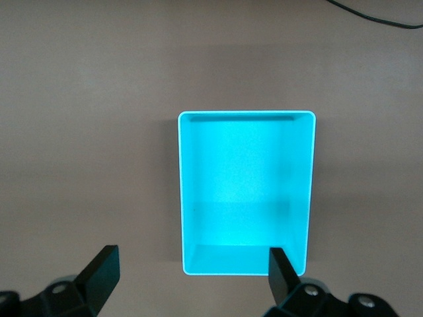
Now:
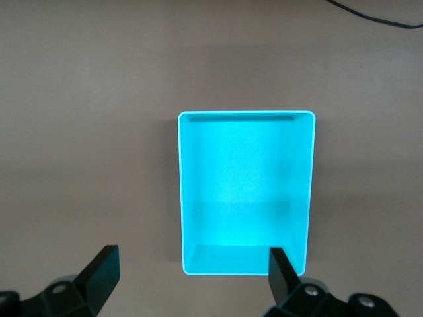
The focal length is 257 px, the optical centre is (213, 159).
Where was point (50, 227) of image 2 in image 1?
[50, 227]
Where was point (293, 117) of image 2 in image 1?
[293, 117]
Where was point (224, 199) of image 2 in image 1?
[224, 199]
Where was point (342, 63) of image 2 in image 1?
[342, 63]
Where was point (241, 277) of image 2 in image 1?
[241, 277]
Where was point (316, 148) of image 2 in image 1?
[317, 148]
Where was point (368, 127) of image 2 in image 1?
[368, 127]
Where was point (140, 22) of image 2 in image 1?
[140, 22]
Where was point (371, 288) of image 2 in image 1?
[370, 288]
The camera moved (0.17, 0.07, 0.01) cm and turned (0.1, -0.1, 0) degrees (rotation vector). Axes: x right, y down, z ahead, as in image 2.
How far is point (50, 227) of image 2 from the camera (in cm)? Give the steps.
Match in image 1: (50, 227)
Lens distortion: small
Without the rotation = (50, 227) rotated by (-0.1, 0.1, 0) degrees = (51, 227)
Disparity in x = 51 − 50 = 1 px, too small to triangulate
Estimated depth ≈ 60.6 cm
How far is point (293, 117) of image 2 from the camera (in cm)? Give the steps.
Match in image 1: (293, 117)
Lens distortion: small
Without the rotation = (293, 117) rotated by (-0.1, 0.1, 0) degrees = (293, 117)
Disparity in x = 293 − 293 = 0 px, too small to triangulate
Estimated depth ≈ 53.5 cm
